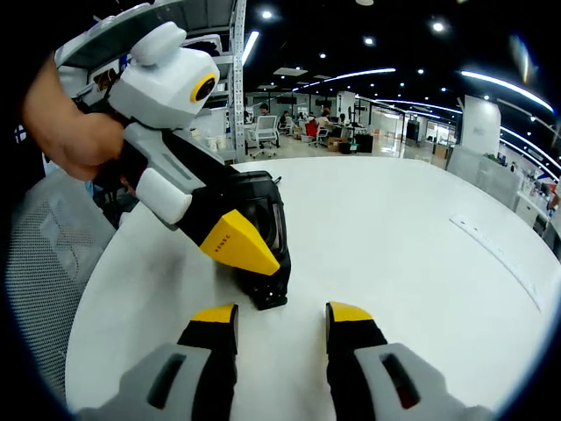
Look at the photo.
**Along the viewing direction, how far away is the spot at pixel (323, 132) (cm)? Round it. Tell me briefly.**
The camera sees the spot at pixel (323, 132) at a depth of 439 centimetres.

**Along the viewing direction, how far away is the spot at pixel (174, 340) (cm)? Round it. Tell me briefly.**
The camera sees the spot at pixel (174, 340) at a depth of 10 centimetres.

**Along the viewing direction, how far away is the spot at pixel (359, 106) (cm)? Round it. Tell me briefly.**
The camera sees the spot at pixel (359, 106) at a depth of 479 centimetres.

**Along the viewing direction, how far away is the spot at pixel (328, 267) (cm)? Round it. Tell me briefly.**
The camera sees the spot at pixel (328, 267) at a depth of 17 centimetres.

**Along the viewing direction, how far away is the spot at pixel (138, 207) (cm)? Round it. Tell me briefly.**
The camera sees the spot at pixel (138, 207) at a depth of 29 centimetres.

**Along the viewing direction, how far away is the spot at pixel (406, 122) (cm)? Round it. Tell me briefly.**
The camera sees the spot at pixel (406, 122) at a depth of 475 centimetres.

